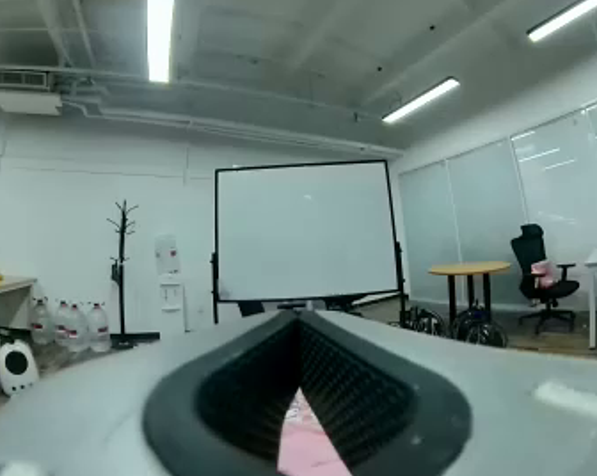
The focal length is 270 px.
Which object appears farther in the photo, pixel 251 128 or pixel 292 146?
pixel 292 146

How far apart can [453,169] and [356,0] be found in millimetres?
2925

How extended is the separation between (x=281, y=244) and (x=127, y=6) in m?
2.859

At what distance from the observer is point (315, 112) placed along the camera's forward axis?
4.168 metres

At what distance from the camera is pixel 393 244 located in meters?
1.751

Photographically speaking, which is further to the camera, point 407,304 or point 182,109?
point 407,304

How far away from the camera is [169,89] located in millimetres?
3109

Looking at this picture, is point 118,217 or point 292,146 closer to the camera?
point 118,217

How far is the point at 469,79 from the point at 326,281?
3984 millimetres

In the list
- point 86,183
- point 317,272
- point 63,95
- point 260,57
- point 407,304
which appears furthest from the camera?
point 407,304

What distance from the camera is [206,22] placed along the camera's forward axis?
7.665 feet

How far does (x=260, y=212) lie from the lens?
1744 millimetres

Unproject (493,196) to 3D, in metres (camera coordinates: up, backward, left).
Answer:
(0.491, -3.346, -2.789)

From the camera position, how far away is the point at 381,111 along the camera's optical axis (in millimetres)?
4458

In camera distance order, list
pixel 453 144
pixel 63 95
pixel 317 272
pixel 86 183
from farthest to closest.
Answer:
pixel 453 144
pixel 86 183
pixel 63 95
pixel 317 272

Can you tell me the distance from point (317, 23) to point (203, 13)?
132.1 cm

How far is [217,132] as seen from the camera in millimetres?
3290

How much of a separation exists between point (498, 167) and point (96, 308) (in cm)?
545.7

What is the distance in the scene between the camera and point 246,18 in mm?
2362

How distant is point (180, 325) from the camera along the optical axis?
310.5cm

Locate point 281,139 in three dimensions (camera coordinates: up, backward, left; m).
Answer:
(1.432, -3.717, 0.247)

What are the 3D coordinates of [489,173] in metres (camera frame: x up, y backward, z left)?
(0.830, -3.343, -2.778)

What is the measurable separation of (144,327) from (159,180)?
6.165ft
